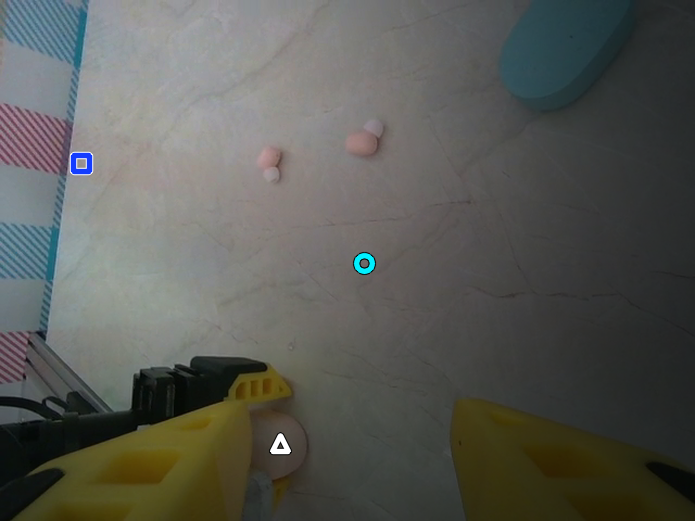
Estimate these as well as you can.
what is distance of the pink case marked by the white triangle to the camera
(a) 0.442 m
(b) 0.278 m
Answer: b
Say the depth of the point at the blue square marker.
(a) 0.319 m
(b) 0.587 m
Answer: b
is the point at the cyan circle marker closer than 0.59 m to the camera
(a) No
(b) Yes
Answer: b
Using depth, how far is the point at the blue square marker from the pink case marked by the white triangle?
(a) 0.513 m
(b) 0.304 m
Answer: a
